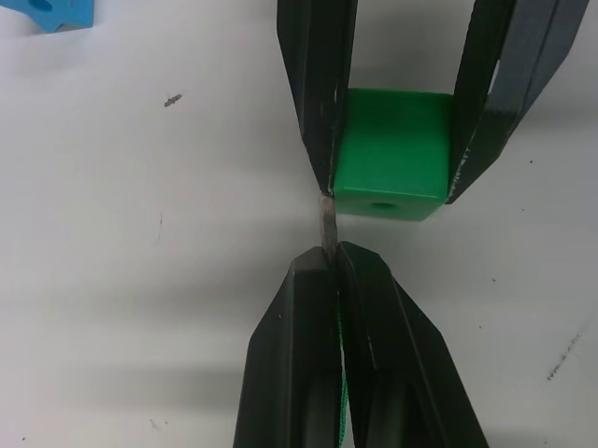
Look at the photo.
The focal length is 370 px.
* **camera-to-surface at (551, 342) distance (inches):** 4.1
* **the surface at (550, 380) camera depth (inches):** 4.0
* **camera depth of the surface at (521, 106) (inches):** 2.8
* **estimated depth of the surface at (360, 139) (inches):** 3.7
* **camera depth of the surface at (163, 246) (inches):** 5.0
